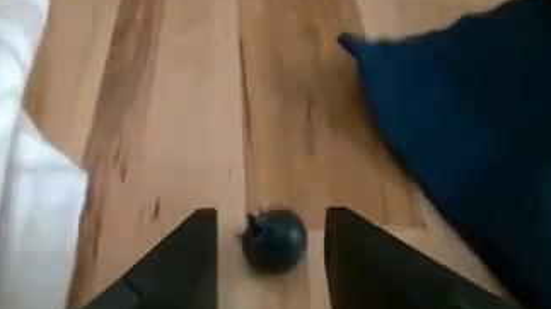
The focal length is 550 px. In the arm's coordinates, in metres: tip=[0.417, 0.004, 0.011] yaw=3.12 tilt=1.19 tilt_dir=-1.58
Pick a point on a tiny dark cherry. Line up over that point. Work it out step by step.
Tiny dark cherry: pixel (273, 239)
Going straight down, the gripper lands at: (273, 275)
Offset right in the picture: about 0.000 m
Offset up in the picture: about 0.005 m
Picture right, in the arm's axes = (cos(yaw), sin(yaw)) = (cos(3.12), sin(3.12)) = (-1.000, 0.022)
Picture up, in the arm's axes = (-sin(yaw), cos(yaw)) = (-0.022, -1.000)
Move = offset right * picture right + offset up * picture up = 0.000 * (-1.000, 0.022) + 0.005 * (-0.022, -1.000) = (0.000, -0.005) m
Goal = tip + move = (0.417, 0.004) + (0.000, -0.005) = (0.417, -0.001) m
Distance to move = sqrt(0.000^2 + (-0.005)^2) = 0.005 m
Lined up already (within 0.02 m)? 0.005 < 0.02, so yes
